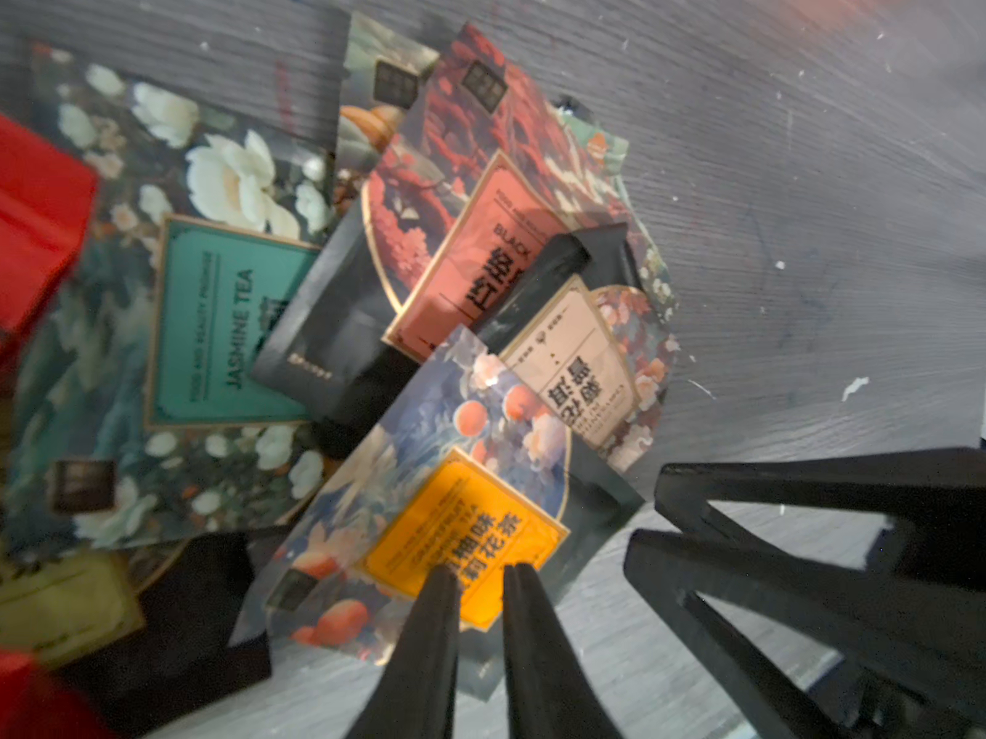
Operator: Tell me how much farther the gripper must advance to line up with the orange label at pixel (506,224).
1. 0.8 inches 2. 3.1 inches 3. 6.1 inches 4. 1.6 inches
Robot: 4. 1.6 inches
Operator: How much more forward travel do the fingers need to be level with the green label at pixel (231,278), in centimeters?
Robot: 1.6 centimeters.
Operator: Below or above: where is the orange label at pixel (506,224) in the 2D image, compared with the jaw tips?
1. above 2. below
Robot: 1. above
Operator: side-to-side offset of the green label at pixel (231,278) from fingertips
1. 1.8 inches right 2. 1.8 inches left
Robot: 2. 1.8 inches left
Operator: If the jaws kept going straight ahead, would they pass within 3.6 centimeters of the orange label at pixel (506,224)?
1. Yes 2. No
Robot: 2. No
